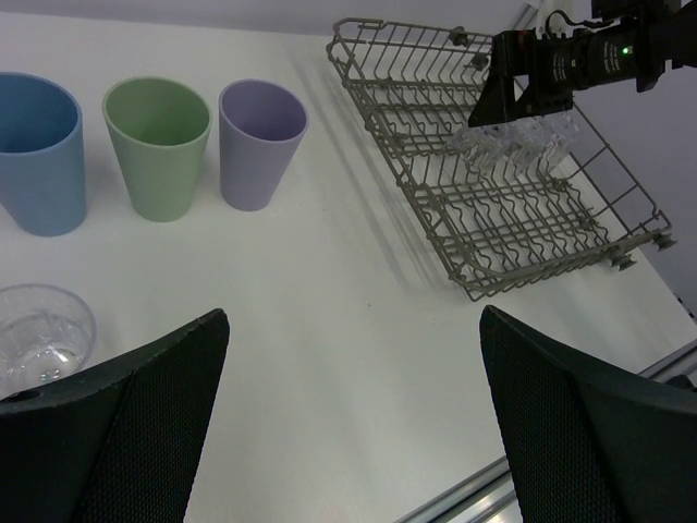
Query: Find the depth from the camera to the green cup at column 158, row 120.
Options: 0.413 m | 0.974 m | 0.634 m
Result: 0.413 m
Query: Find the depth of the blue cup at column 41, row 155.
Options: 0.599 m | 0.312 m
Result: 0.312 m
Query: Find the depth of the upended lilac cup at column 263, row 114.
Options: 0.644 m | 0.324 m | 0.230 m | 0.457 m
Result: 0.457 m
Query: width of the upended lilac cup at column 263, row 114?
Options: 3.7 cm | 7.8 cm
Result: 7.8 cm
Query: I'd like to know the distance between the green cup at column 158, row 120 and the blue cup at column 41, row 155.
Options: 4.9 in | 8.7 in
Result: 4.9 in
